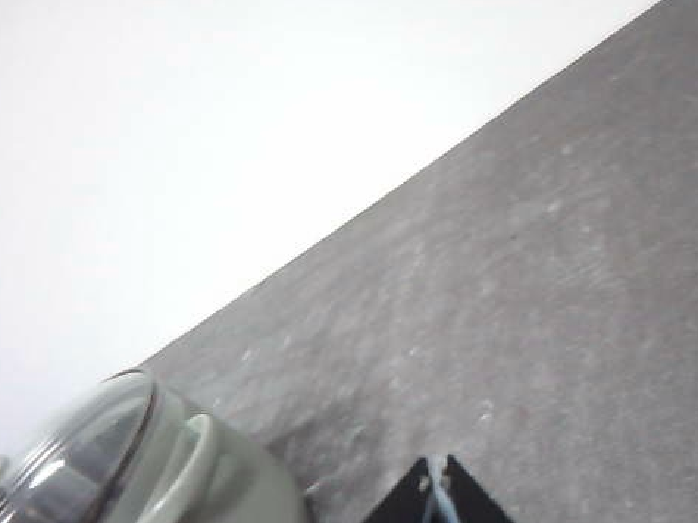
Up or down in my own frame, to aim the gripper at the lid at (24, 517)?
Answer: down
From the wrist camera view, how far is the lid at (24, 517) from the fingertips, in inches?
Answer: 16.5
